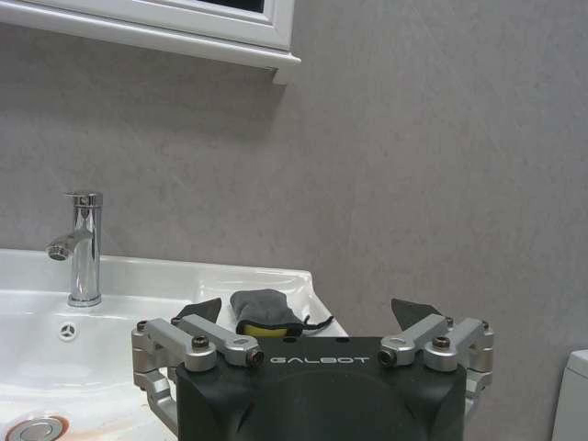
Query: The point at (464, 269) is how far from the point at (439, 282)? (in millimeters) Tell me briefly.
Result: About 67 mm apart.
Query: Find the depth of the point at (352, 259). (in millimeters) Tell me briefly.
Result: Roughly 770 mm.
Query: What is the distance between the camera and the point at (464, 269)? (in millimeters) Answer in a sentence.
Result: It's 820 mm away.
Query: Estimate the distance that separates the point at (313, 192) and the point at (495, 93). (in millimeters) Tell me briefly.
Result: Roughly 469 mm in a straight line.
